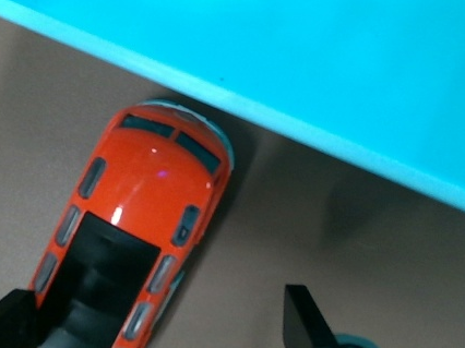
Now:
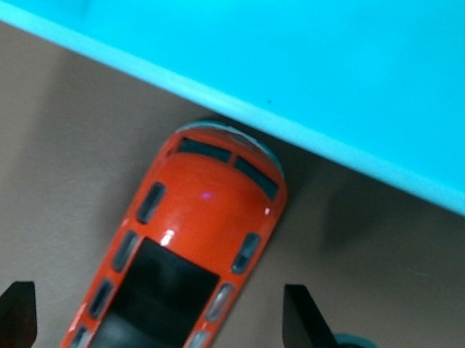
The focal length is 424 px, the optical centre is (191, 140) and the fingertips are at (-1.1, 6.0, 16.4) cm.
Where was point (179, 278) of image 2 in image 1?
[120, 251]
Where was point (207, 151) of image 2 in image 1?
[150, 126]
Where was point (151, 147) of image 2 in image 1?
[103, 127]
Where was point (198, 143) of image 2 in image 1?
[141, 119]
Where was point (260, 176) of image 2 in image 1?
[202, 151]
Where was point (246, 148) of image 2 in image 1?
[190, 125]
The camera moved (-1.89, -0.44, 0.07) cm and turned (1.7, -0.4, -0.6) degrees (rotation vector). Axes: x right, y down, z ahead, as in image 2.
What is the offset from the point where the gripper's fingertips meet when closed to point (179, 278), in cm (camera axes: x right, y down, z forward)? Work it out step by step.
In image 1: (120, 251)
Lens distortion: small
Without the rotation = (120, 251) rotated by (-1.7, 0.4, 0.6) degrees = (121, 264)
Disparity in x = 121 − 179 = -58 px
Pixels from centre = 121 − 191 = -70 px
Depth = (focal length × move right − pixels from centre × move ahead) / disparity = (424 × (-1.89) − (-70) × 0.07) / (-58) = (-801.36 − (-4.9)) / (-58) = -796.46 / (-58) = 13.7 cm
Right of the camera = (x − centre x) × depth / focal length = (179 − 191) × 13.7 / 424 = -0.4 cm
Down from the camera = (y − centre y) × depth / focal length = (278 − 140) × 13.7 / 424 = 4.5 cm
Offset = (right, down, depth) − fingertips = (-0.4, 4.5, 13.7) − (-1.1, 6.0, 16.4) = (0.7, -1.5, -2.7) cm
Would closing now pinch that exact spot? maybe
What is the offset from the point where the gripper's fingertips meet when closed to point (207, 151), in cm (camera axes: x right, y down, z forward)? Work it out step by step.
In image 1: (150, 126)
Lens distortion: small
Without the rotation = (150, 126) rotated by (-1.7, 0.4, 0.6) degrees = (153, 138)
Disparity in x = 153 − 207 = -54 px
Pixels from centre = 153 − 191 = -38 px
Depth = (focal length × move right − pixels from centre × move ahead) / disparity = (424 × (-1.89) − (-38) × 0.07) / (-54) = (-801.36 − (-2.66)) / (-54) = -798.7 / (-54) = 14.8 cm
Right of the camera = (x − centre x) × depth / focal length = (207 − 191) × 14.8 / 424 = 0.6 cm
Down from the camera = (y − centre y) × depth / focal length = (151 − 140) × 14.8 / 424 = 0.4 cm
Offset = (right, down, depth) − fingertips = (0.6, 0.4, 14.8) − (-1.1, 6.0, 16.4) = (1.7, -5.6, -1.6) cm
Would closing now pinch that exact spot? no
